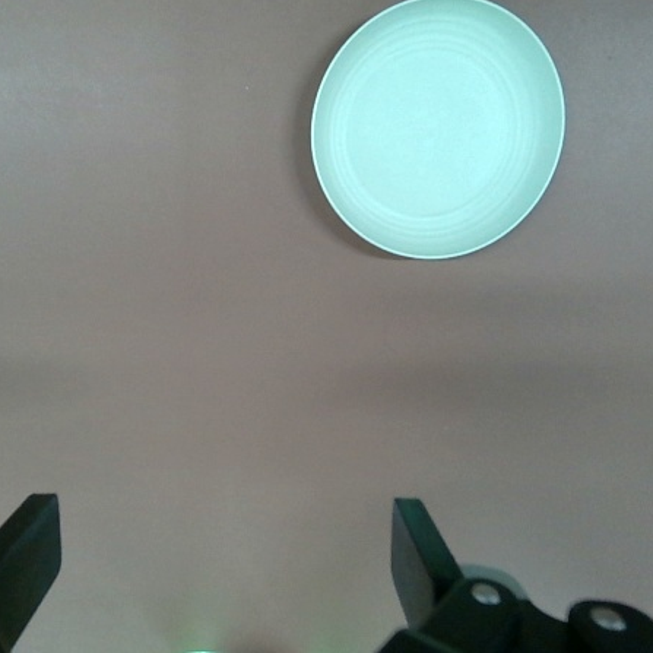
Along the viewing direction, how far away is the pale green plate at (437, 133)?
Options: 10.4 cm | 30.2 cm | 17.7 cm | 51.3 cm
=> 51.3 cm
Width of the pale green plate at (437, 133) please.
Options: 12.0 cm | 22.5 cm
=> 22.5 cm
